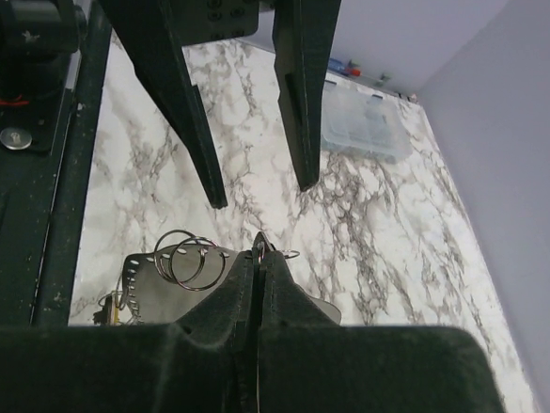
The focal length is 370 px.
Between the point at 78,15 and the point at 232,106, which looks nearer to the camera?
the point at 78,15

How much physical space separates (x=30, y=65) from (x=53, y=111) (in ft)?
0.187

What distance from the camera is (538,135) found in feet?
2.196

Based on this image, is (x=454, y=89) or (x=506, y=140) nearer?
(x=506, y=140)

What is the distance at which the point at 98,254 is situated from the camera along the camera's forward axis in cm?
40.1

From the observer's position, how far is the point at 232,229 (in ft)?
1.615

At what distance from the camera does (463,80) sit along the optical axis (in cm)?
83.1

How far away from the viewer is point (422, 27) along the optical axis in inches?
30.89

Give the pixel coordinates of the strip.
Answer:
(165, 299)

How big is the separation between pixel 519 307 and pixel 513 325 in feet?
0.119

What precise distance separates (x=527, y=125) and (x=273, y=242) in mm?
552

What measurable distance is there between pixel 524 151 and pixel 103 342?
82.6 cm

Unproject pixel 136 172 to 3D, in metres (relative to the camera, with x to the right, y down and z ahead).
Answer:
(-0.175, -0.043, 0.470)

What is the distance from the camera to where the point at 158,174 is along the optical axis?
482 millimetres

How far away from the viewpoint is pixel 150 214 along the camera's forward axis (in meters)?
0.451

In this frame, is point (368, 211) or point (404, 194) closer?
point (368, 211)

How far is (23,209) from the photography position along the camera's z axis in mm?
390

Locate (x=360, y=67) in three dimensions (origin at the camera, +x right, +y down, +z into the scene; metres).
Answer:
(0.200, -0.325, 0.860)
